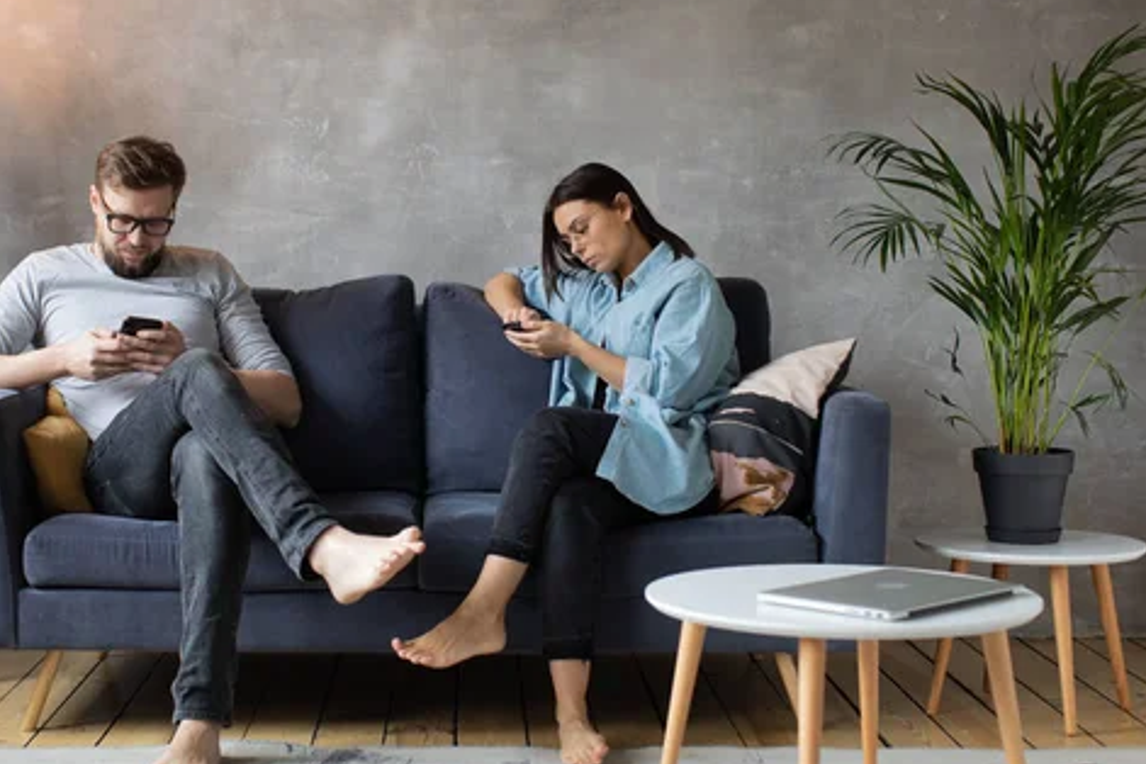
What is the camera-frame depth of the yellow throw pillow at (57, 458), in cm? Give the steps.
Opposite edges: (48, 388), (76, 513)
True span across the line of sight: about 25.0 cm
Span in pixels = sqrt((76 - 48)^2 + (513 - 388)^2) = 128 px
Focal length: about 1600 px
Distance from the camera = focal length * true span / span in pixels = 1600 * 25.0 / 128 = 312.5 cm
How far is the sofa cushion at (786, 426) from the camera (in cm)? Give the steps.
Opposite edges: (807, 346), (753, 515)
True span across the line of sight: about 34.5 cm
Span in pixels = sqrt((807 - 753)^2 + (515 - 346)^2) = 177 px
Distance from the camera = focal length * true span / span in pixels = 1600 * 34.5 / 177 = 311.9 cm
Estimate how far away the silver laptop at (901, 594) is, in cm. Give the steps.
Opposite edges: (759, 599), (1013, 586)
True span across the line of sight: about 35.6 cm
Span in pixels = sqrt((1013 - 759)^2 + (599 - 586)^2) = 254 px
Distance from the camera = focal length * true span / span in pixels = 1600 * 35.6 / 254 = 224.3 cm
